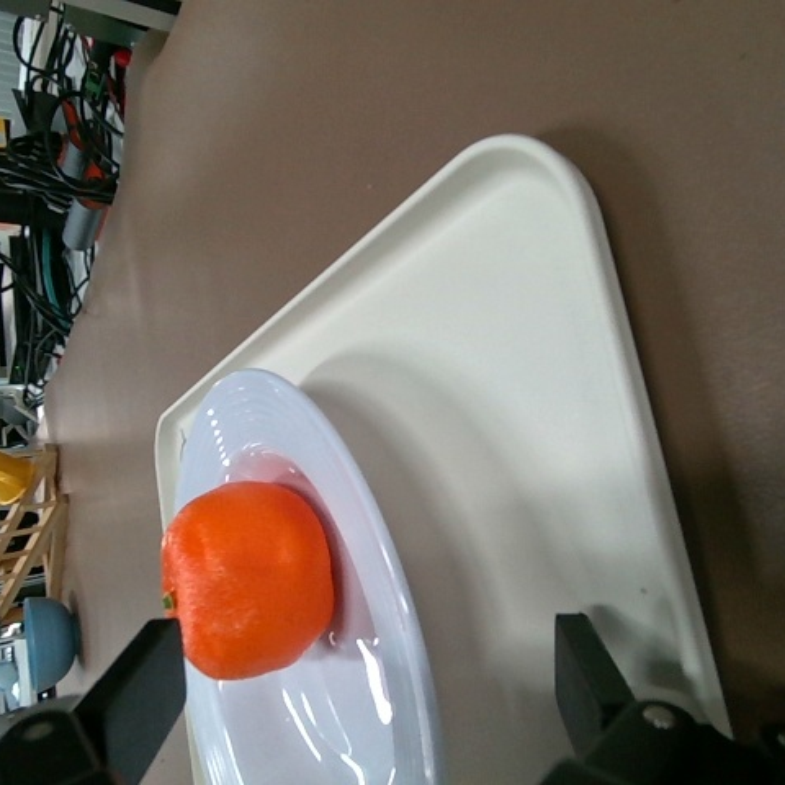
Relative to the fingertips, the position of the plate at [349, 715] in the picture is lower.
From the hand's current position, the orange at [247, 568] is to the left.
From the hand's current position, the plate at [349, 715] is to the left.
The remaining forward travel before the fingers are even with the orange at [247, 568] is 5.0 centimeters.
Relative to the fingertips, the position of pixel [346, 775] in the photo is lower.
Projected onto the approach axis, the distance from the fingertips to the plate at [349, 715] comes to 7.8 centimeters.
